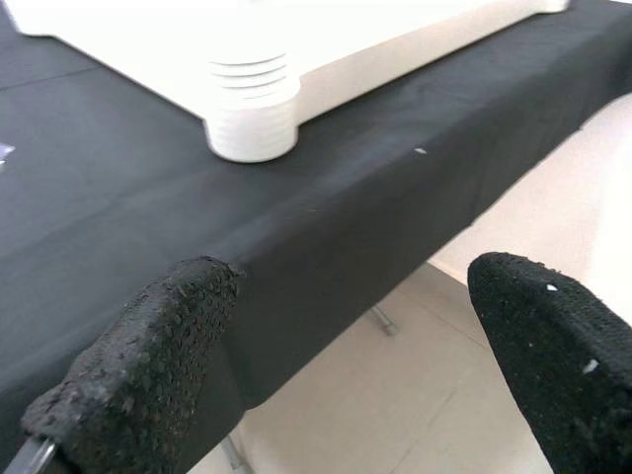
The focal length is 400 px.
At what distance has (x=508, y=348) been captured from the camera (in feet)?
0.281

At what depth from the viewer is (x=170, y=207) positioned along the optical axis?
20.7 cm

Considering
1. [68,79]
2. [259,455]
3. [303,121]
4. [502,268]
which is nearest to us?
[502,268]

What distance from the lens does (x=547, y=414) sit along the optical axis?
73 millimetres

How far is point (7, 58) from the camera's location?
37.1 cm

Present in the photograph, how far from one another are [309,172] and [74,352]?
0.140 m

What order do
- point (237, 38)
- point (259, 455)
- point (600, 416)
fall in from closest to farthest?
point (600, 416) → point (237, 38) → point (259, 455)

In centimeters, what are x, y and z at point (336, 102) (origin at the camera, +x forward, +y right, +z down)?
(27.0, 1.1, -9.2)

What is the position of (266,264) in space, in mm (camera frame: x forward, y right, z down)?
(185, -25, 11)

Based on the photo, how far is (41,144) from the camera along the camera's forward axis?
0.258m

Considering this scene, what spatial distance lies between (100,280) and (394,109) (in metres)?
0.211

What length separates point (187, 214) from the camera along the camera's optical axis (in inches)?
7.97

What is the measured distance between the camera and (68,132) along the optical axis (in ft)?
0.881

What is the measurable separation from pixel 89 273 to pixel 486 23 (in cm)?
38.4

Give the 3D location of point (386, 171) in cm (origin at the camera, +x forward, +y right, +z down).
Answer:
(22.9, 3.8, -3.9)

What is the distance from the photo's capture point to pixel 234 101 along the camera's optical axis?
0.629 feet

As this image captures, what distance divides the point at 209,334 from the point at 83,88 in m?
0.323

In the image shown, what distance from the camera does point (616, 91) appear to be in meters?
0.453

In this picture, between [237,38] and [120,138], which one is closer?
[237,38]

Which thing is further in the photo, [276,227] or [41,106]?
[41,106]

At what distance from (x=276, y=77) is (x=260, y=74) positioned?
1.0cm

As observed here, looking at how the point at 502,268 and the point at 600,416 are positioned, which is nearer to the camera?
the point at 600,416

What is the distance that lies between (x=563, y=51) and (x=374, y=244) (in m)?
0.275
